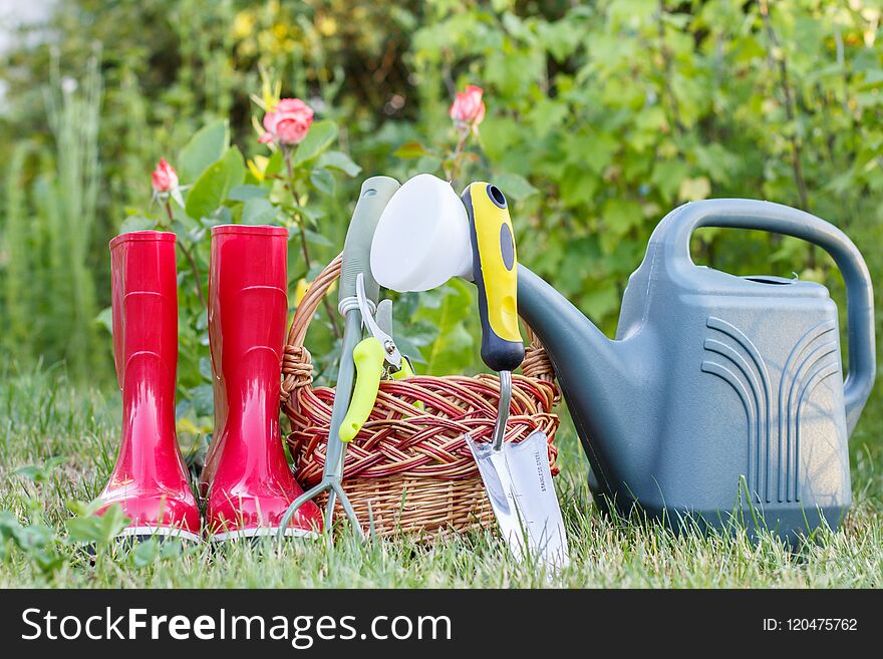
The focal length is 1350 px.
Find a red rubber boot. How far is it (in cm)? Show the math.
Location: (248, 387)
Edges: (245, 225), (254, 535)
Size in the image = √((254 - 245)² + (535 - 225)²) = 310 px
Actual size ≈ 29.3 cm
Depth = focal length · actual size / size in the image = 1350 · 29.3 / 310 = 127.6 cm
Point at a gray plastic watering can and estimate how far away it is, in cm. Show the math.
Location: (716, 380)
Edges: (521, 314), (855, 419)
Size in the image = √((855 - 521)² + (419 - 314)²) = 350 px
Actual size ≈ 33.1 cm
Depth = focal length · actual size / size in the image = 1350 · 33.1 / 350 = 127.7 cm
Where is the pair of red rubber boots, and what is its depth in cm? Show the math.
Location: (237, 387)
Edges: (213, 231), (213, 538)
Size in the image = 538 - 231 = 307 px
Actual size ≈ 28.9 cm
Depth = focal length · actual size / size in the image = 1350 · 28.9 / 307 = 127.1 cm
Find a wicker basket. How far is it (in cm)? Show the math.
Location: (408, 436)
Edges: (282, 408), (553, 458)
Size in the image = √((553 - 282)² + (458 - 408)²) = 276 px
Actual size ≈ 25.3 cm
Depth = focal length · actual size / size in the image = 1350 · 25.3 / 276 = 123.8 cm
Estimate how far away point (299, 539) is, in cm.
119.8
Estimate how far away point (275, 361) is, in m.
1.28
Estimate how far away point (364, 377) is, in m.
1.20
